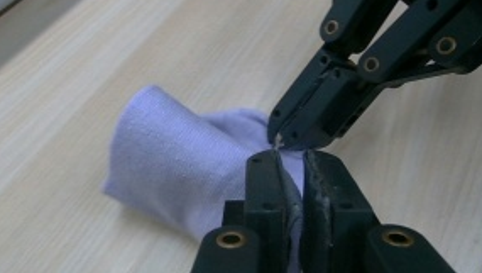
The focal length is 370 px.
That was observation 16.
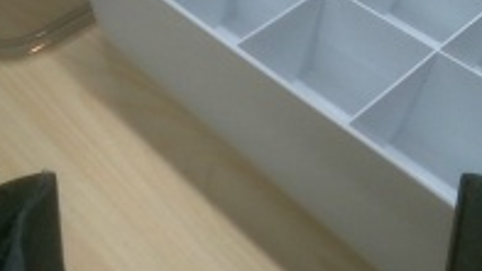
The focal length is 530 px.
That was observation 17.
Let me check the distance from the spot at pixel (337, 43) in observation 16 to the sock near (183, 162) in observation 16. 6.7 centimeters
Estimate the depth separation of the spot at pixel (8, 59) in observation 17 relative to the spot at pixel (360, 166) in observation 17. 11.9 centimeters
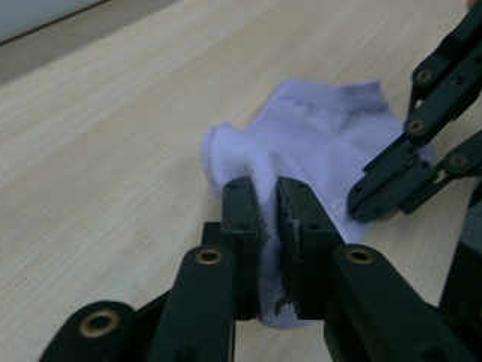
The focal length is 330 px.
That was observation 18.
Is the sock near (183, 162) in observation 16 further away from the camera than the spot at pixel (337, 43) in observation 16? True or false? false
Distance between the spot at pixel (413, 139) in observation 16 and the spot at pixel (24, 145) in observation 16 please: 18.1 centimeters
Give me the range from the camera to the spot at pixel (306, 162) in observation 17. 21.1 centimeters
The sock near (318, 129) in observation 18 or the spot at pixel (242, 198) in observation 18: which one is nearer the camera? the spot at pixel (242, 198) in observation 18
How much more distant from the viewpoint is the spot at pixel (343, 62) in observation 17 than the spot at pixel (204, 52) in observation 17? 6.1 centimeters
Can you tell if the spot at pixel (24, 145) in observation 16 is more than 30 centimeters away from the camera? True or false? false
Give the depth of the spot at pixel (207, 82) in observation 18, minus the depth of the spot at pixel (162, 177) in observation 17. -4.8 centimeters
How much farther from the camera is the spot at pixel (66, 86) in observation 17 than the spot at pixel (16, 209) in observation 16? 13.2 centimeters
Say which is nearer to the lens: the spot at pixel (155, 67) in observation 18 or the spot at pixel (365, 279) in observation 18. the spot at pixel (365, 279) in observation 18
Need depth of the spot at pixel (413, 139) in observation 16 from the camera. 16.8 centimeters
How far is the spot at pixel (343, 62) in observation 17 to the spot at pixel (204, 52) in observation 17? 9.1 centimeters
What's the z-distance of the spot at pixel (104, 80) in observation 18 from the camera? 19.3 centimeters
